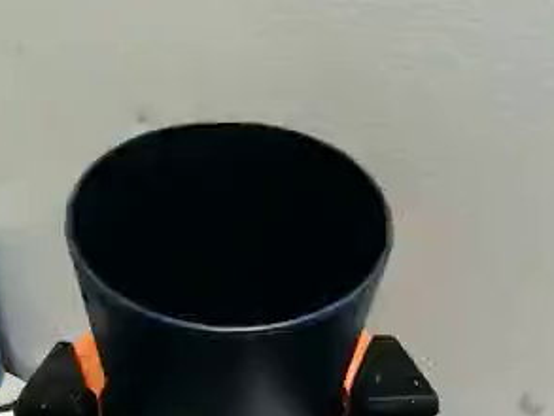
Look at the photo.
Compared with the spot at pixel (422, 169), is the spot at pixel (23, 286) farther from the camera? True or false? True.
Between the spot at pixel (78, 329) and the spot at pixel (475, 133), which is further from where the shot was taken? the spot at pixel (78, 329)
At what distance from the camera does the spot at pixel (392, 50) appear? Close to 171 millimeters.
